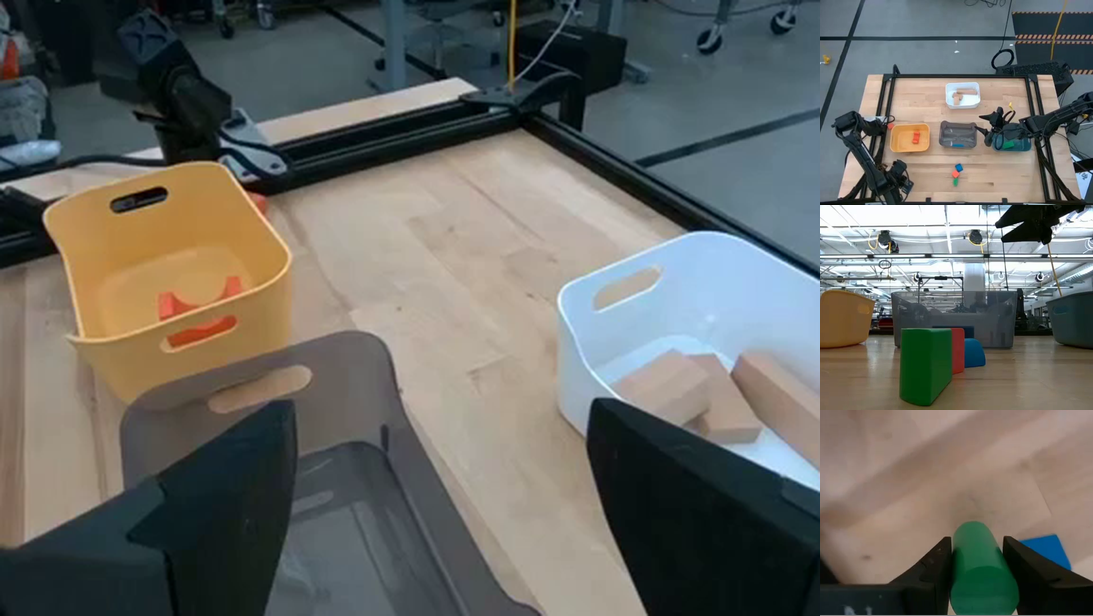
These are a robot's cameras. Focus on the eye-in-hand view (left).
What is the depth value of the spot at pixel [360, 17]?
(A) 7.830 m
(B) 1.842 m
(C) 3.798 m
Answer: (C)
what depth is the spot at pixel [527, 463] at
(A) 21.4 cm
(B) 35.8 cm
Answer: (B)
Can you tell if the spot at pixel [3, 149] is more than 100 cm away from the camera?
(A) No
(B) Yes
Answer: (B)
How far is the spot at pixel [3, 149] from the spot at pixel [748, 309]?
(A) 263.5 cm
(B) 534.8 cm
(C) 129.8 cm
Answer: (A)
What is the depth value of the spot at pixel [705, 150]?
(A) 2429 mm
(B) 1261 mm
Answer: (A)
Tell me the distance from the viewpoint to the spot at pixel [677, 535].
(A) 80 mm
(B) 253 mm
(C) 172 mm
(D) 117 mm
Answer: (A)
